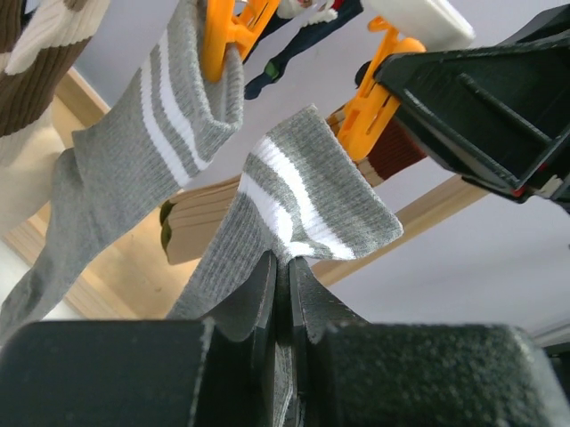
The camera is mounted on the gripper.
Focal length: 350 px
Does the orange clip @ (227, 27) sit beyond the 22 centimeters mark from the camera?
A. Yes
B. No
B
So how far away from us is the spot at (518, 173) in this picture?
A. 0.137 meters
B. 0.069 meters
A
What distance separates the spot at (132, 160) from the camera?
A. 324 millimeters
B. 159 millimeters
B
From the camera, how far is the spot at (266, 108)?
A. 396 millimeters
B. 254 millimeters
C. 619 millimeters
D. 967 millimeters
C
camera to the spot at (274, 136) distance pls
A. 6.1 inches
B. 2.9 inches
A
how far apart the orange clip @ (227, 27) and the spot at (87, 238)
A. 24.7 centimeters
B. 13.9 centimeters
B
